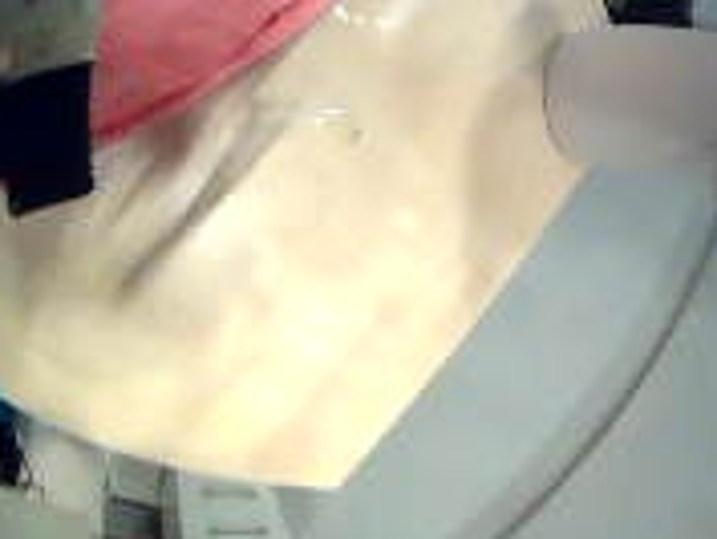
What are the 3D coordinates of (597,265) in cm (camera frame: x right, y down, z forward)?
(62.7, -2.4, 65.3)

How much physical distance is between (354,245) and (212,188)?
118mm

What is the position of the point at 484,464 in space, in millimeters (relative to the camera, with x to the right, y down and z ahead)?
(303, 492, 629)

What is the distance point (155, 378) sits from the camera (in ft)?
0.739

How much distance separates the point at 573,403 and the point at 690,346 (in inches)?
12.18

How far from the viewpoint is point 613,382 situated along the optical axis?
1.653 ft

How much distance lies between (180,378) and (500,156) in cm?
36.7

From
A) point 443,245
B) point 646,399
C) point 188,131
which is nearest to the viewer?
point 188,131

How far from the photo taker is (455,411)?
75.5cm

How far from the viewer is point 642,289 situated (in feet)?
1.771

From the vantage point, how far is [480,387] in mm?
739

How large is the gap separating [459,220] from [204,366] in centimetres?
27.2

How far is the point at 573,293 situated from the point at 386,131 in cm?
71.5

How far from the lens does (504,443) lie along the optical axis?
0.619 meters

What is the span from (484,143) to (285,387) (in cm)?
30.6

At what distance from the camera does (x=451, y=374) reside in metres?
0.818

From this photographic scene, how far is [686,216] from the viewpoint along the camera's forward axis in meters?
0.508

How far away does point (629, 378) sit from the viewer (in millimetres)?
480

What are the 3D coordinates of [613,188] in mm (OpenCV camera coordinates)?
(749, -267, 703)

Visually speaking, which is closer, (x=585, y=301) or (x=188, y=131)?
(x=188, y=131)

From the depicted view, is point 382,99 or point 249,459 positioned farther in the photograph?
point 249,459

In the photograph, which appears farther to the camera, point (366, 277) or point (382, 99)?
point (366, 277)

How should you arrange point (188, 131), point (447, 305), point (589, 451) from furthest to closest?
1. point (589, 451)
2. point (447, 305)
3. point (188, 131)
